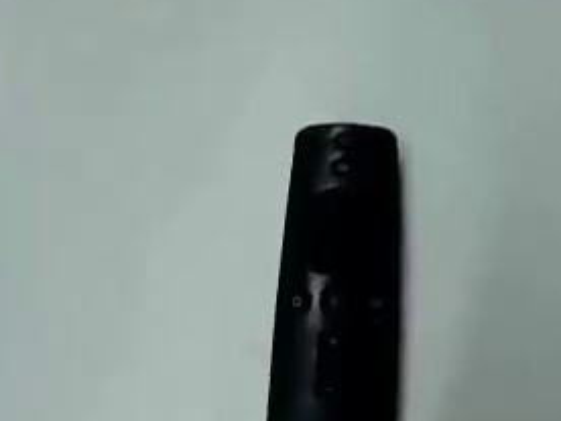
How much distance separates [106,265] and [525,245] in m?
0.160

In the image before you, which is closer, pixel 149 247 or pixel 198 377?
pixel 198 377

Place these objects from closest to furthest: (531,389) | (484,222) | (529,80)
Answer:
(531,389) → (484,222) → (529,80)

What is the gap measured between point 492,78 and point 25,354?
0.778ft

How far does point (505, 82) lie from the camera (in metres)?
0.175

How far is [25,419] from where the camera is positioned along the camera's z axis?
136mm

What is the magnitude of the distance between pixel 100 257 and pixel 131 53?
0.388 feet

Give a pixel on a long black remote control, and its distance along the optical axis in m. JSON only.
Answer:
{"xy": [330, 348], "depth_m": 0.112}

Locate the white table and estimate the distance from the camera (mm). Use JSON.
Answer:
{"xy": [66, 267], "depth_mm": 163}

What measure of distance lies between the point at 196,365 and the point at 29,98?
0.623 feet

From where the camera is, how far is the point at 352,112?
0.175m

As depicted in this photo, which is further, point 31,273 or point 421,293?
point 31,273

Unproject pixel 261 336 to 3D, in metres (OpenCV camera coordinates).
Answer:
(-0.007, 0.041, 0.138)

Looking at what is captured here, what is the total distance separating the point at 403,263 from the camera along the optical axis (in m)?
0.143

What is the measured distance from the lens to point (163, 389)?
135 millimetres

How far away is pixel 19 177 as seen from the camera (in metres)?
0.191

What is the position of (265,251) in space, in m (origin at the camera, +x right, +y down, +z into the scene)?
(-0.005, 0.014, 0.152)

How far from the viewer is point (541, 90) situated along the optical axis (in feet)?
0.560

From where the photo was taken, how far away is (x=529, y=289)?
0.430ft
